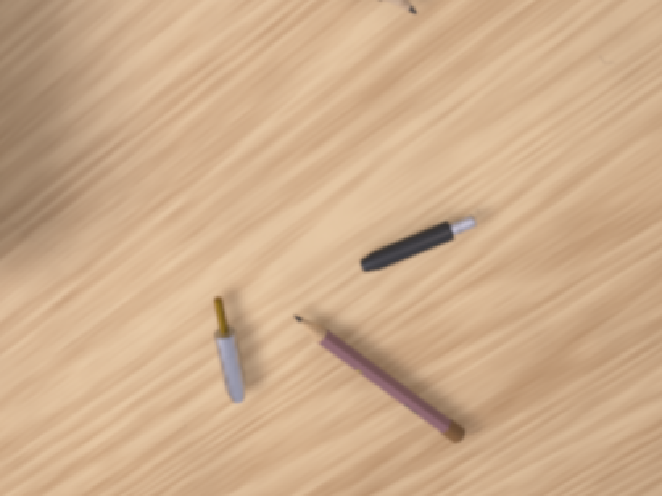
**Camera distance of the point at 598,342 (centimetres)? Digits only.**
41.2

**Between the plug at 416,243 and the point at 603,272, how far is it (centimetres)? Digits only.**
8.7

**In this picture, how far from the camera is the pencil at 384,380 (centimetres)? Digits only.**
41.3

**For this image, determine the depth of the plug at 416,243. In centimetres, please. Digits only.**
37.8

